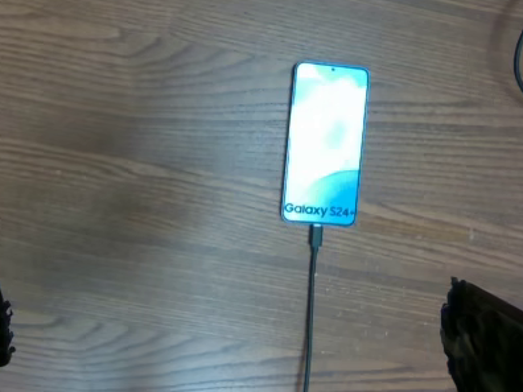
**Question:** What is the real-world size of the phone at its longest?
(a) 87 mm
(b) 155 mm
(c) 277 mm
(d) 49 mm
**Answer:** b

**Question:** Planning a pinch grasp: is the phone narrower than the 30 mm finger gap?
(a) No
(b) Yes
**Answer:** a

